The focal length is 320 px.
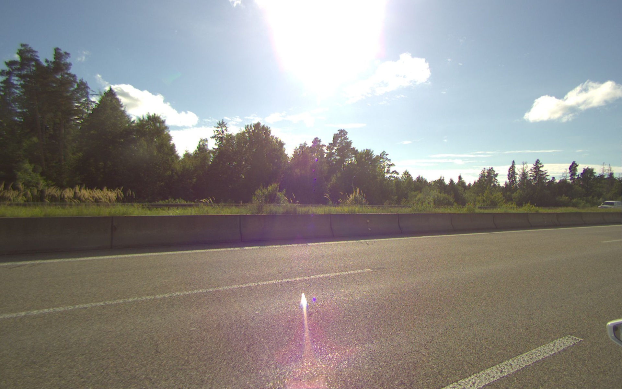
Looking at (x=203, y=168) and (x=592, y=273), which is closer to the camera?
(x=592, y=273)

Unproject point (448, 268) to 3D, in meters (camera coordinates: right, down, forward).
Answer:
(2.90, 1.47, 6.81)

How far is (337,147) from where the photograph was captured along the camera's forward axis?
77.4m

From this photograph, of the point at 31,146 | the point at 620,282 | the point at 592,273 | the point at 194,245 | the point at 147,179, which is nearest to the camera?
the point at 620,282

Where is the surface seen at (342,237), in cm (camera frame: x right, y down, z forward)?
(102, 136, 1127)

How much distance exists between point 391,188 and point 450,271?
69713mm

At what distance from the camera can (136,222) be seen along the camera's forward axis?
29.1ft

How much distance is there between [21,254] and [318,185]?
1950 inches

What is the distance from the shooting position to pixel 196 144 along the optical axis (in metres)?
68.8

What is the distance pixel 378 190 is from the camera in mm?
76710

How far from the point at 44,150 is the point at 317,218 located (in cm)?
6231

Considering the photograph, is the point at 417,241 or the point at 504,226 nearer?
the point at 417,241

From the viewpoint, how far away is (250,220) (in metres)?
10.5

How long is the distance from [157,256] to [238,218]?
10.6 feet

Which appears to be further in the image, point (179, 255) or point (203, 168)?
point (203, 168)

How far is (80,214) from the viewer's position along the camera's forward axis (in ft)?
26.9

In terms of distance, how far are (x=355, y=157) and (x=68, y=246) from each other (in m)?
69.5

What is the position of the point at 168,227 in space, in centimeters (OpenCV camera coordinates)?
(-419, 84, 923)

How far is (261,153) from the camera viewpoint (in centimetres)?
5993

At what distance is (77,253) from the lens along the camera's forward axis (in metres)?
7.41

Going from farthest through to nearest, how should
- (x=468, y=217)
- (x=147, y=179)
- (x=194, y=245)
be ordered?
(x=147, y=179)
(x=468, y=217)
(x=194, y=245)

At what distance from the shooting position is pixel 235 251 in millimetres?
7949

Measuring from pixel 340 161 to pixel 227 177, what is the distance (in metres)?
26.5
